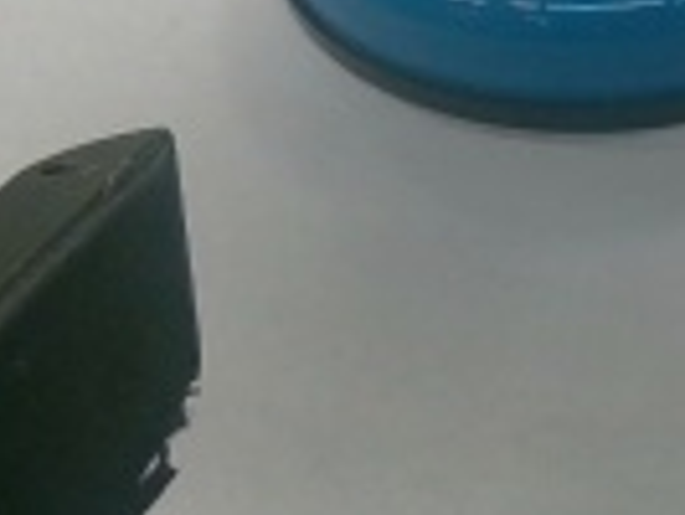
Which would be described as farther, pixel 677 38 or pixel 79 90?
pixel 79 90

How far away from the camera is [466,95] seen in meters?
0.19

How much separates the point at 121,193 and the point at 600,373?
88 mm

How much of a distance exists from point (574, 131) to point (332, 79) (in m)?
0.05

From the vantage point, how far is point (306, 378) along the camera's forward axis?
169mm

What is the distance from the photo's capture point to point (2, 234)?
85mm

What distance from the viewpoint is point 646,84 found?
0.577 feet

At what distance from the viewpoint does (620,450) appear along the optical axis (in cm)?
14.9

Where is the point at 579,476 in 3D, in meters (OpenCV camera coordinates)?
(0.032, 0.029, 0.148)

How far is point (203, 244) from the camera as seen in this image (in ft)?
0.62

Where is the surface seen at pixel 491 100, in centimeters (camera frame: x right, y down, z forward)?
(2.6, -2.7, 18.7)

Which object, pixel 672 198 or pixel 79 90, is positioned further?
pixel 79 90

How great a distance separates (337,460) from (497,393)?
24 mm

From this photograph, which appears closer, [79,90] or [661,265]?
[661,265]

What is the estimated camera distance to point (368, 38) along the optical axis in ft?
0.65

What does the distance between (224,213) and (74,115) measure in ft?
0.14

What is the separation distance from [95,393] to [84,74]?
0.485ft

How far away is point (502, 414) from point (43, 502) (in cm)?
8.9

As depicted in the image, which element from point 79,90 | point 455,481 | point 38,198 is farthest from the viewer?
point 79,90

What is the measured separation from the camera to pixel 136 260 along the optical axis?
0.297 ft

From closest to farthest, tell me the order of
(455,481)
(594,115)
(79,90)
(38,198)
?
1. (38,198)
2. (455,481)
3. (594,115)
4. (79,90)

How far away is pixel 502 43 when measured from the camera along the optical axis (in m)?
0.18

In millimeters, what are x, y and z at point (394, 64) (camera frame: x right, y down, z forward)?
(10, -34, 196)
